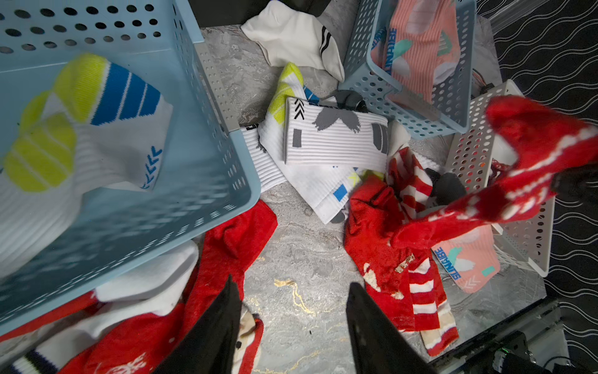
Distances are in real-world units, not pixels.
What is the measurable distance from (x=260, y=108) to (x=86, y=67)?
0.571 ft

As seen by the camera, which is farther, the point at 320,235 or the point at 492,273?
the point at 492,273

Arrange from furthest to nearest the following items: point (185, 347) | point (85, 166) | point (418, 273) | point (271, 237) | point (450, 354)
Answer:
point (450, 354) > point (418, 273) > point (271, 237) > point (85, 166) > point (185, 347)

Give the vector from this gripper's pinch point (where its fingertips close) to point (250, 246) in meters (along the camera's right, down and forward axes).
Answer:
(-0.051, 0.025, 0.146)

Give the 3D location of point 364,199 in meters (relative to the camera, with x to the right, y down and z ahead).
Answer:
(0.098, 0.029, 0.292)

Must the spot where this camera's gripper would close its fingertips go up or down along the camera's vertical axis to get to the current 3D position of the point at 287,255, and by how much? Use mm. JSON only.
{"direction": "down", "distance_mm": 47}

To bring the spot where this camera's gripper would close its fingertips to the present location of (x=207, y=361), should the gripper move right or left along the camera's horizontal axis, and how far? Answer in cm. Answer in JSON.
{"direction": "left", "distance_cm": 2.7}

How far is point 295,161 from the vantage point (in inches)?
10.35

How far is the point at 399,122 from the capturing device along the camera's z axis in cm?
36.1

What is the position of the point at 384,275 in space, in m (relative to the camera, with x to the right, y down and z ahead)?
(0.136, 0.138, 0.315)

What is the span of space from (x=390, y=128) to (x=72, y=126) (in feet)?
1.224

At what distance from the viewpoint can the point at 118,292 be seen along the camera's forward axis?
0.169m

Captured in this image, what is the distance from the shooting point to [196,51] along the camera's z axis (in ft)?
0.605

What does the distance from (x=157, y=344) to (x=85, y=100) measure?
0.635ft

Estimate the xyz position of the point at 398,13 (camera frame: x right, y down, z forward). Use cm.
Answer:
(17.3, -25.3, 34.7)

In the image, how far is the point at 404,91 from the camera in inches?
11.27

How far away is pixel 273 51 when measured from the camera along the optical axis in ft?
0.987

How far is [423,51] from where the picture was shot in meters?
0.345

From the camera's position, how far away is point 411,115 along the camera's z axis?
33.5 centimetres

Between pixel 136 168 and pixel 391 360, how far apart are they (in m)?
0.217

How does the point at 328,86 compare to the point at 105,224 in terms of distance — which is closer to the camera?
the point at 105,224

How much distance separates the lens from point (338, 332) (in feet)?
0.950

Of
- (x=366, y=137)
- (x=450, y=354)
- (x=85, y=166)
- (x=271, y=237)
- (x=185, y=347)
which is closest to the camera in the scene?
(x=185, y=347)

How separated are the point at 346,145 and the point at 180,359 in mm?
266

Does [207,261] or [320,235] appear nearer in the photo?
[207,261]

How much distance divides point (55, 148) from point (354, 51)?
0.360 metres

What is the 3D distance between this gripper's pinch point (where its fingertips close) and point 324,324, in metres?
0.236
